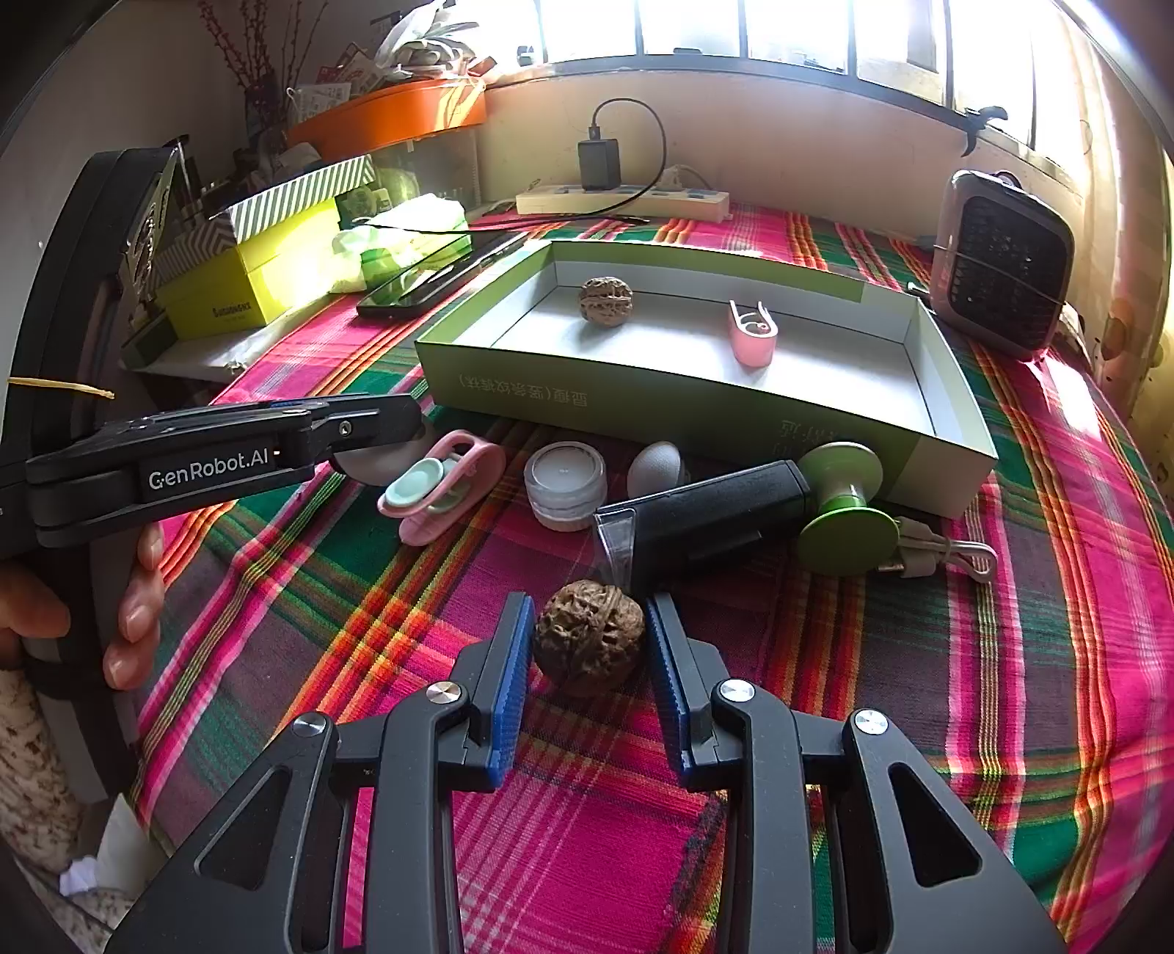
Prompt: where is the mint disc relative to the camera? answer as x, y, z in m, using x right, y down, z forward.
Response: [-0.055, -0.004, 0.146]

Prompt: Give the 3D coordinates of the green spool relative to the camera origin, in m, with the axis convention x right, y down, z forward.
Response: [0.073, 0.006, 0.112]

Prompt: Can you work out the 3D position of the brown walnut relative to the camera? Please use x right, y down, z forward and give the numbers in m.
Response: [0.001, 0.035, 0.106]

